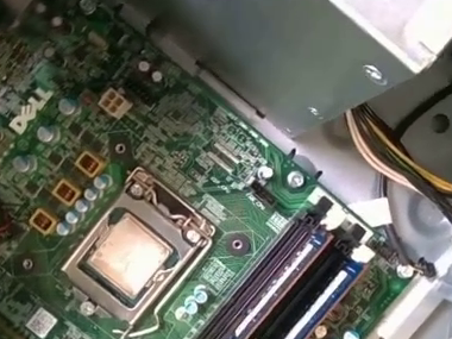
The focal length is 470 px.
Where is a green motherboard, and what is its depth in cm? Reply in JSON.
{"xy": [102, 203], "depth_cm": 23.3}
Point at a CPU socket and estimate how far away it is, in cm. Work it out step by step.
Pixel: (129, 264)
Edges: (95, 302), (180, 200)
Size in the image = sqrt((180 - 95)^2 + (302 - 200)^2) = 133 px
Actual size: about 6.7 cm
Depth = focal length * actual size / size in the image = 470 * 6.7 / 133 = 23.7 cm
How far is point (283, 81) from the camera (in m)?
0.162
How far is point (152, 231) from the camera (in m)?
0.231
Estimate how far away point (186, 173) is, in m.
0.234
